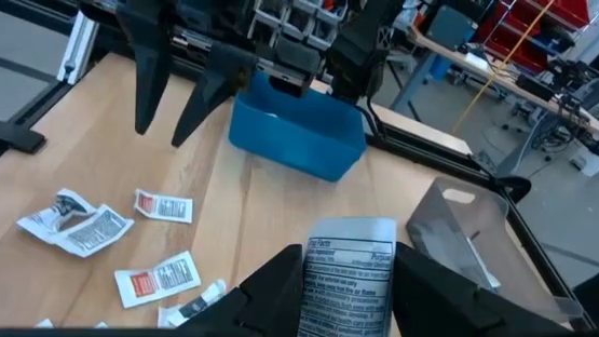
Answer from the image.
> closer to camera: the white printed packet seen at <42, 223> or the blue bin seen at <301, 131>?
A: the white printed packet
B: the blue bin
A
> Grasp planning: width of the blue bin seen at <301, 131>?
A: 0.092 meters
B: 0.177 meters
B
